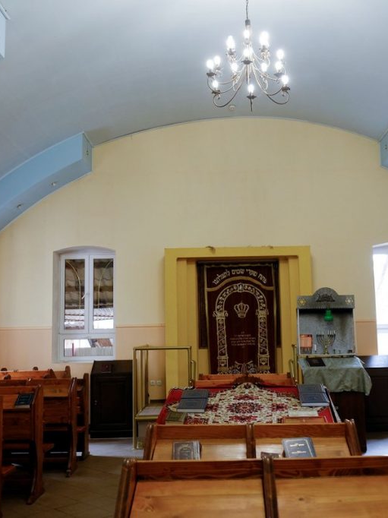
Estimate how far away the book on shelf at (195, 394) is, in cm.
488.5
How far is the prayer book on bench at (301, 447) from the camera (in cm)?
289.1
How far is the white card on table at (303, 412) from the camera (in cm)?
428.1
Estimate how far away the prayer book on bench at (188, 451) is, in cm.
297.5
